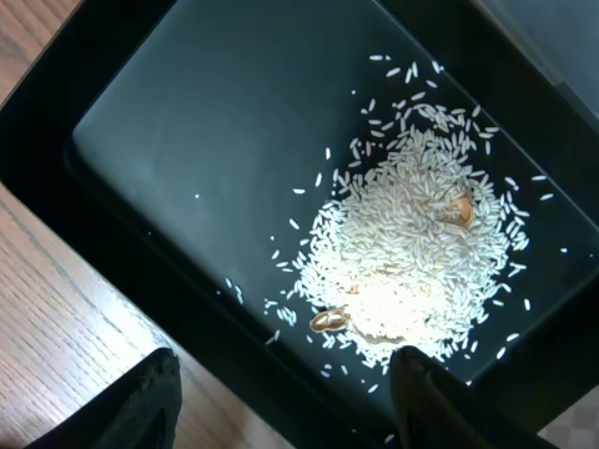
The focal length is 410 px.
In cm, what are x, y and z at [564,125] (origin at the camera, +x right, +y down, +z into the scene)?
(11.2, -4.2, 17.6)

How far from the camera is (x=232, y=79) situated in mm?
201

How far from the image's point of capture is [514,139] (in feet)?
0.664

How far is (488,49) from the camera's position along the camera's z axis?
0.565ft

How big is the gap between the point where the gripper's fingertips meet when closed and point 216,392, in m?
0.158

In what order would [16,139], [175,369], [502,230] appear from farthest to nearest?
1. [502,230]
2. [16,139]
3. [175,369]

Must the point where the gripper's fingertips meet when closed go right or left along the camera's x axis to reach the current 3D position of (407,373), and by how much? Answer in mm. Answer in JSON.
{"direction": "right", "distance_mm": 28}

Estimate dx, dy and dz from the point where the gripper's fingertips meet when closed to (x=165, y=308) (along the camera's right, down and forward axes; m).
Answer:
(-0.059, 0.006, 0.096)

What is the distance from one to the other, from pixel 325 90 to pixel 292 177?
0.151ft

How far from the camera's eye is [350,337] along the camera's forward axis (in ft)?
0.726

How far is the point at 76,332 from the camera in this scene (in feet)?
0.752

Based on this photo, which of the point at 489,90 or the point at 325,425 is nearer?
the point at 489,90

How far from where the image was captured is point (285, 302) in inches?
8.63

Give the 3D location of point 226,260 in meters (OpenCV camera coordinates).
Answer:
(-0.039, 0.019, 0.216)

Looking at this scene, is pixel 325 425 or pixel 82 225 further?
pixel 325 425

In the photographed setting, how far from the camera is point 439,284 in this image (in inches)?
7.95

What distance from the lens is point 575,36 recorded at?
19.1 centimetres

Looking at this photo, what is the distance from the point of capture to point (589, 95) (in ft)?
0.638

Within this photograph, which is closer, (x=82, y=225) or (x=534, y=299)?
(x=82, y=225)

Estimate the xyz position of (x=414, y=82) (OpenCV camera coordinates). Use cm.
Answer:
(5.6, -6.9, 20.0)

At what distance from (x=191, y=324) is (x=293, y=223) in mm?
72

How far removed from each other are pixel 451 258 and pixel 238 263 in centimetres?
10.8

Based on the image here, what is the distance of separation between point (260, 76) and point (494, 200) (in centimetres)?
13.3

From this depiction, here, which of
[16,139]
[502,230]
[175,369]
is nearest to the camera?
[175,369]

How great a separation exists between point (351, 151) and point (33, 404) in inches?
9.50

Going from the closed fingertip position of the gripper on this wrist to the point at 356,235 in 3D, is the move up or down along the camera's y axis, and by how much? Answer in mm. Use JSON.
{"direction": "up", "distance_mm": 29}

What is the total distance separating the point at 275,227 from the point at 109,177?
9.2 cm
